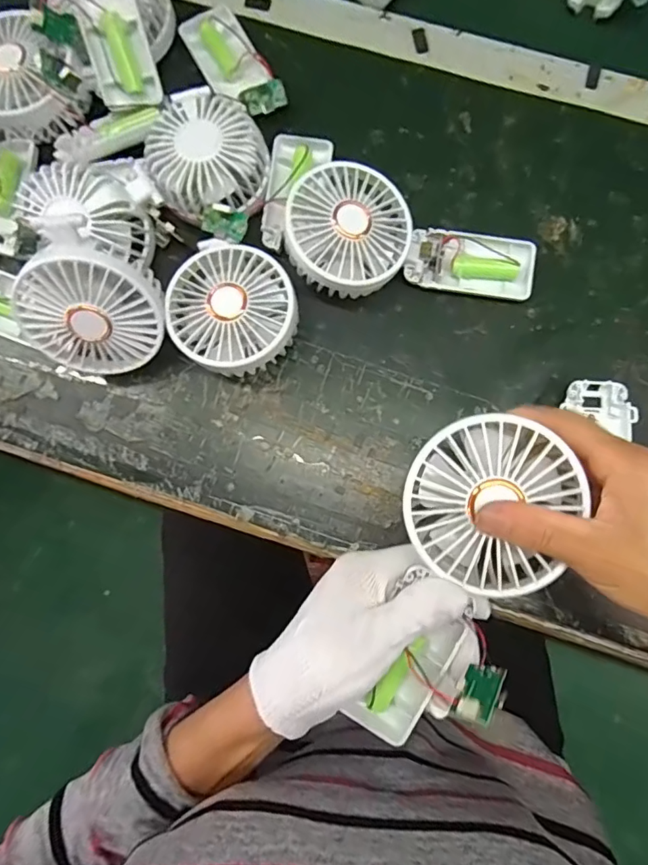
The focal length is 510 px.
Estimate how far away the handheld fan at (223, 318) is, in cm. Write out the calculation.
Edge pixels: (228, 243), (228, 377)
Actual size: about 9.6 cm
Size in pixels = 377 - 243 = 134 px
Distance = focal length * actual size / size in pixels = 510 * 9.6 / 134 = 36.5 cm
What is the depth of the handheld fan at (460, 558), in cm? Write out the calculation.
Edge pixels: (532, 420), (390, 745)
Actual size: about 17.5 cm
Size in pixels = sqrt((532 - 390)^2 + (745 - 420)^2) = 355 px
Distance = focal length * actual size / size in pixels = 510 * 17.5 / 355 = 25.1 cm
